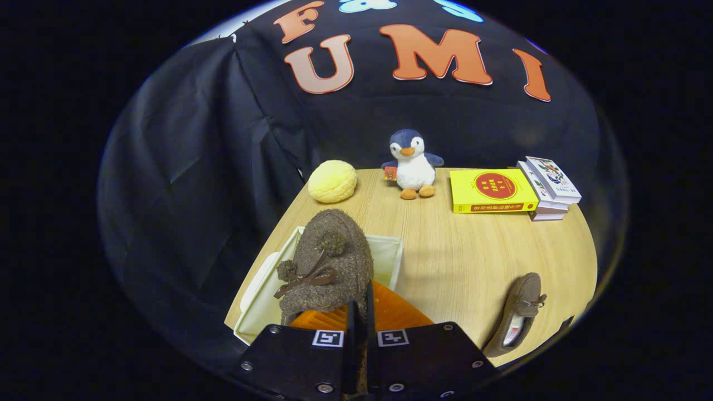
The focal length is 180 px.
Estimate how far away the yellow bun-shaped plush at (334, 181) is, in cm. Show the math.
Physical size ≈ 15.2 cm
Opposite edges: (308, 181), (356, 181)
Apparent size = 356 - 308 = 48 px
Depth = focal length × physical size / apparent size = 180 × 15.2 / 48 = 57.0 cm
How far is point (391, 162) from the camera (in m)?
0.540
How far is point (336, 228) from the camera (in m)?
0.155
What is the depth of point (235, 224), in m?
0.733
